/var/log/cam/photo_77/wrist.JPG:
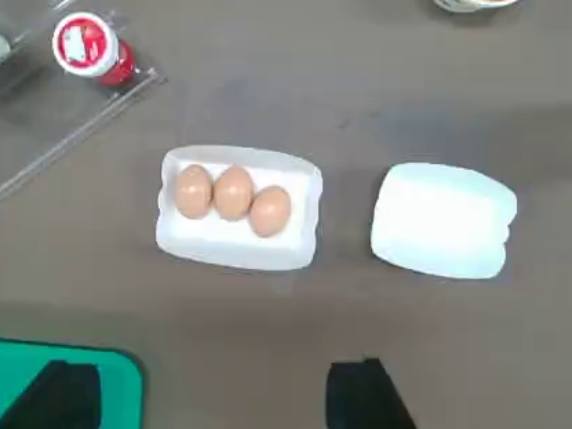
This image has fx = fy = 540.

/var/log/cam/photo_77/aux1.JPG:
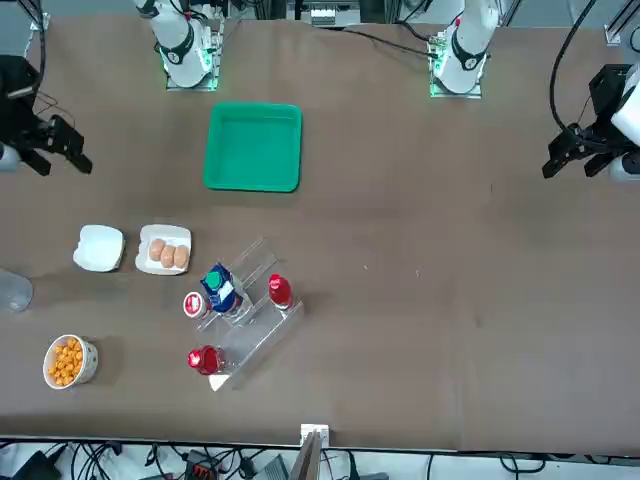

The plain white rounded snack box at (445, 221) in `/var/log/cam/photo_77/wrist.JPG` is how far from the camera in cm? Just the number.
58.2

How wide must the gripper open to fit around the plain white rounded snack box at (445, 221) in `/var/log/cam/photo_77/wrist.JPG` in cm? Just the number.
15.2

